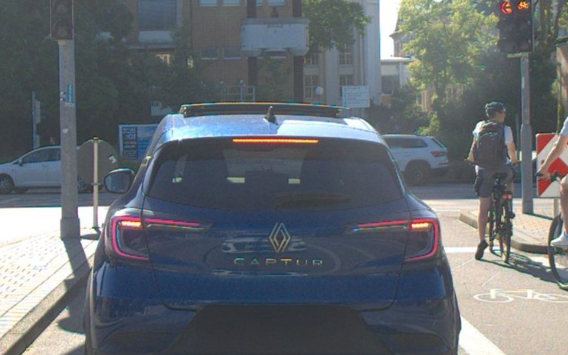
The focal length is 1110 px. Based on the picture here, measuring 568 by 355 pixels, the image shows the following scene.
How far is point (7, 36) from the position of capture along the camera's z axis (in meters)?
51.6

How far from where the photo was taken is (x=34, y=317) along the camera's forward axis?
8134mm

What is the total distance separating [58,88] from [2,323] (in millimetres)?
46007

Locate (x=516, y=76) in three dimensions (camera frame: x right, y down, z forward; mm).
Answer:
(8161, -3384, 39065)

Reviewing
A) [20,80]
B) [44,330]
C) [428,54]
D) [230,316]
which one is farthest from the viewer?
[428,54]

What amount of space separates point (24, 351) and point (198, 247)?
288cm

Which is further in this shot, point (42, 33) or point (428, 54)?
point (428, 54)

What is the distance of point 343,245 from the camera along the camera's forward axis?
16.1 ft

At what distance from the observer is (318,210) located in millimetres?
4929

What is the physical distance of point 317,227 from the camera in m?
4.88

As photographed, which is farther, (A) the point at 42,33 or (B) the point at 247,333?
(A) the point at 42,33

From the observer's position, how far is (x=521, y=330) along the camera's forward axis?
844 centimetres

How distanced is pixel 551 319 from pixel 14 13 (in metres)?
45.3

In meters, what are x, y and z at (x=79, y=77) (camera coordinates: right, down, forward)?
(-9.83, -4.59, 53.16)

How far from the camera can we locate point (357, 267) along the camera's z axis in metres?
4.94

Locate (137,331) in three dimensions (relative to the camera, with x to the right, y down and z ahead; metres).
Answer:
(-0.64, 0.64, 4.87)

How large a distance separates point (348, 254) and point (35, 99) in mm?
49203

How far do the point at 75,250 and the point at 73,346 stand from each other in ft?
15.8

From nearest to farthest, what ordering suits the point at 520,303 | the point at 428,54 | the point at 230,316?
1. the point at 230,316
2. the point at 520,303
3. the point at 428,54

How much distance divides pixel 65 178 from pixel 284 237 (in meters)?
30.3

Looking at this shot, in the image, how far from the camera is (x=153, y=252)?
16.2ft

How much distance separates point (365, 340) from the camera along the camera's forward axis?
16.1ft
